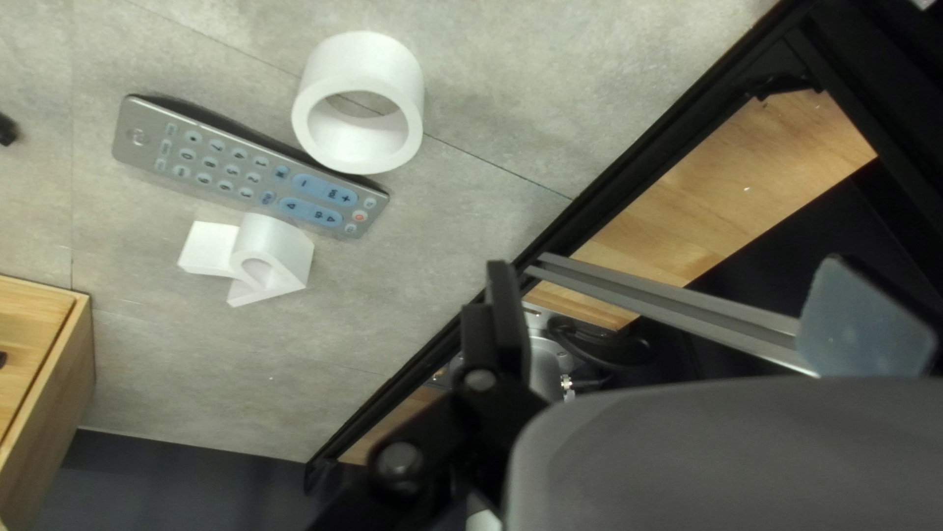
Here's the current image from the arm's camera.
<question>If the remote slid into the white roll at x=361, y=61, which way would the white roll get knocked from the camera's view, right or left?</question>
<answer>Right.</answer>
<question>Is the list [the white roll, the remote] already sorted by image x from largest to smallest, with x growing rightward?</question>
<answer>Yes.</answer>
